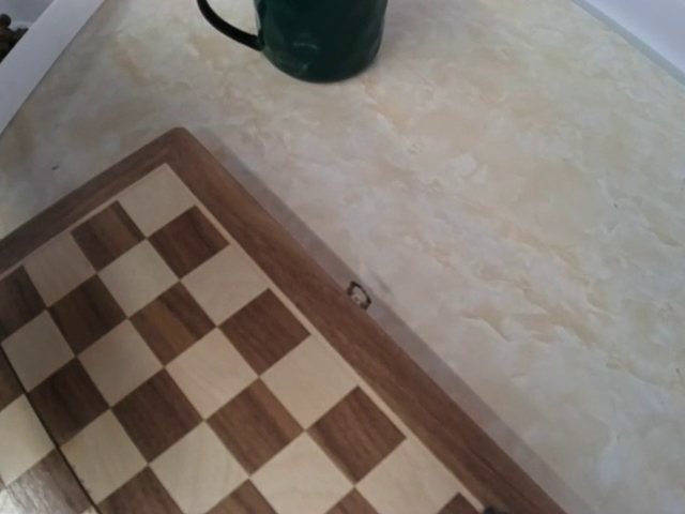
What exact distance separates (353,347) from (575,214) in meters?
0.16

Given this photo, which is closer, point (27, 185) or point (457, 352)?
point (457, 352)

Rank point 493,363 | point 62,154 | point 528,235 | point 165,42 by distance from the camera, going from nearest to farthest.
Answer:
point 493,363, point 528,235, point 62,154, point 165,42

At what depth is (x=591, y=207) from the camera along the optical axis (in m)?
0.31

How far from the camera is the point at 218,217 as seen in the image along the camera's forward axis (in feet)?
0.88

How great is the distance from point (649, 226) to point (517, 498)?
18.9 centimetres

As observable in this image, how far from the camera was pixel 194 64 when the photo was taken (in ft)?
1.17

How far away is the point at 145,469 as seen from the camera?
0.689 ft

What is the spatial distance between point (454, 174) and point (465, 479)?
0.576 feet

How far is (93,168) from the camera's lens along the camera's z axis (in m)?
0.31

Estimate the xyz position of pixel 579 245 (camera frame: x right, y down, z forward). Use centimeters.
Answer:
(13.7, -0.7, 29.5)

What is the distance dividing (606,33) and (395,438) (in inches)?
14.09

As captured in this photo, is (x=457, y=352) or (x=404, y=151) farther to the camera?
(x=404, y=151)

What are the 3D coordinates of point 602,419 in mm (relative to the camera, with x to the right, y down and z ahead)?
(131, 80, 248)

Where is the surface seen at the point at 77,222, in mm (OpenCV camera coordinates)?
(-134, -18, 266)

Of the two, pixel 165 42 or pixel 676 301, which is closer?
pixel 676 301

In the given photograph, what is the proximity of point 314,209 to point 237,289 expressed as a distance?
7.4cm

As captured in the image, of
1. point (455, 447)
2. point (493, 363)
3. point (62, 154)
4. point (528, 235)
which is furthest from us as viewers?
point (62, 154)

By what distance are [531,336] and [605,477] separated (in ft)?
0.26

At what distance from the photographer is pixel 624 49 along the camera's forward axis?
381mm

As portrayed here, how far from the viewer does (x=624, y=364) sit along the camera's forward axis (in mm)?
262

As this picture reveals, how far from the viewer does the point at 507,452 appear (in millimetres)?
241

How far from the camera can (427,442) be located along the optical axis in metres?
0.22
